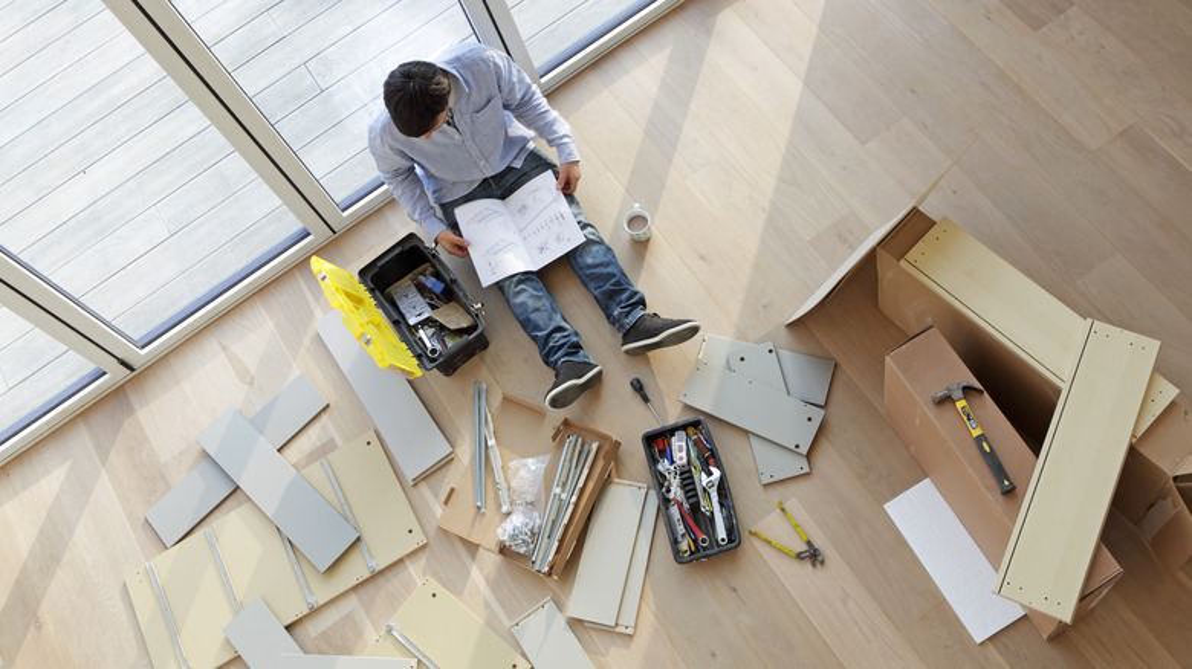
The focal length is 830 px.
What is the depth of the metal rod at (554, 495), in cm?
230.7
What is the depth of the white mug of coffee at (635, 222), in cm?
258.0
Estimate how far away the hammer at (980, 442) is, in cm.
187.3
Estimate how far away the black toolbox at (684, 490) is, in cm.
225.2
